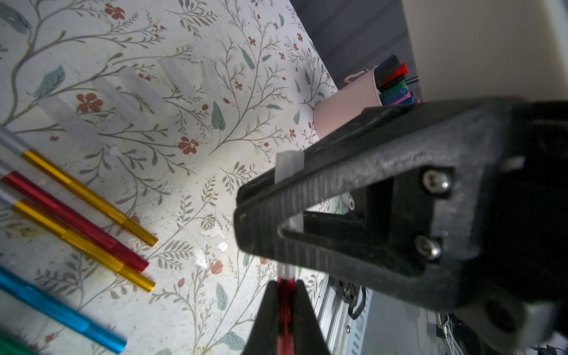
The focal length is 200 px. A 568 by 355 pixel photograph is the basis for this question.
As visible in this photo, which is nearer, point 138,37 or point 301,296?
point 301,296

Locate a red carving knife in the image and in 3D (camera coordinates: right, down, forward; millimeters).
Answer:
(285, 307), at (1, 50, 81)

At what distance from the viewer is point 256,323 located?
69 millimetres

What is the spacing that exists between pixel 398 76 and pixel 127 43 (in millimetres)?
321

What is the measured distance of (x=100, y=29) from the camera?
167 millimetres

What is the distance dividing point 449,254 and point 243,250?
62 mm

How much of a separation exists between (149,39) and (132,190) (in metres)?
0.140

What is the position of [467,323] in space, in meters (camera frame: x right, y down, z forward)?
(0.059, 0.044, 0.063)

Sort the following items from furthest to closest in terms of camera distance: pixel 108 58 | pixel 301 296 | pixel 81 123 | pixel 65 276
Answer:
1. pixel 108 58
2. pixel 81 123
3. pixel 65 276
4. pixel 301 296

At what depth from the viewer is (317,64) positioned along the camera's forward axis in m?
0.420

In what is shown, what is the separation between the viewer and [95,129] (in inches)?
5.93

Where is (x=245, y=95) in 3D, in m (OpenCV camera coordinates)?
(-0.050, -0.101, 0.262)

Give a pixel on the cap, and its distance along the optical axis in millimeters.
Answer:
[286, 166], 67 millimeters

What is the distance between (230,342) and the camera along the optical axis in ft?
0.598

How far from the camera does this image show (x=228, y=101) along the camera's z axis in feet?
0.793

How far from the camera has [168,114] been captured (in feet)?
0.622

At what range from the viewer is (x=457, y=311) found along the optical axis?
0.214 ft

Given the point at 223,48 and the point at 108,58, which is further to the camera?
the point at 223,48

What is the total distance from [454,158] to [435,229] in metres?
0.020
